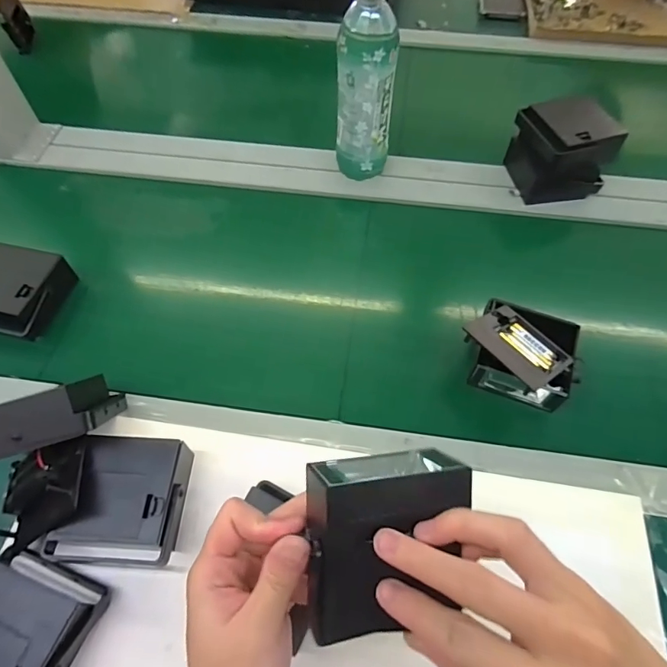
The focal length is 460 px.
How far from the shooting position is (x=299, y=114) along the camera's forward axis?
1.07 m

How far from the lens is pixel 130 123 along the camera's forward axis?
99.4 cm

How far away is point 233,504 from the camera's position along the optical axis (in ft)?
0.85

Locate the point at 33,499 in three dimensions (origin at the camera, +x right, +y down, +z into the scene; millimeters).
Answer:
(-238, 132, 366)

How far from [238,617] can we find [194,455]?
192 millimetres

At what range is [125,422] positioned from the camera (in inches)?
16.64

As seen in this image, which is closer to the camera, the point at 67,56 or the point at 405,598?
the point at 405,598

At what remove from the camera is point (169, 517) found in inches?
14.01

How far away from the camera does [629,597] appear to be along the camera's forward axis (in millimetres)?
363

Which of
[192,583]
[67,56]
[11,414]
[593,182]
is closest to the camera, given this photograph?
[192,583]

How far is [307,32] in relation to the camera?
2.653ft

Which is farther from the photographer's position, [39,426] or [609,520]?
[609,520]

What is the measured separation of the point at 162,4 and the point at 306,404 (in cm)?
84.9

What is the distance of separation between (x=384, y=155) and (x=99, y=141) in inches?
15.80

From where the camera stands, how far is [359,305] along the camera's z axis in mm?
506

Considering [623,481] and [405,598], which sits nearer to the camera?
[405,598]

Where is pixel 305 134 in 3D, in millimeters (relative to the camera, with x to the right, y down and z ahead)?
(-66, -471, 1090)

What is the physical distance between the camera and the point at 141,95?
3.169 ft

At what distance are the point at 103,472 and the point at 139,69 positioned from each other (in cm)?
88.1

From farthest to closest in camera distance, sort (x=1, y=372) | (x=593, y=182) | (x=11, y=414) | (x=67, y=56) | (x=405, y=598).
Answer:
1. (x=67, y=56)
2. (x=593, y=182)
3. (x=1, y=372)
4. (x=11, y=414)
5. (x=405, y=598)

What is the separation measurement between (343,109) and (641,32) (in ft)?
2.10

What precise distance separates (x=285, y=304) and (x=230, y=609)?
0.33 m

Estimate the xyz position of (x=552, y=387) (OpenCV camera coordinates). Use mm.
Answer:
(197, 48, 413)
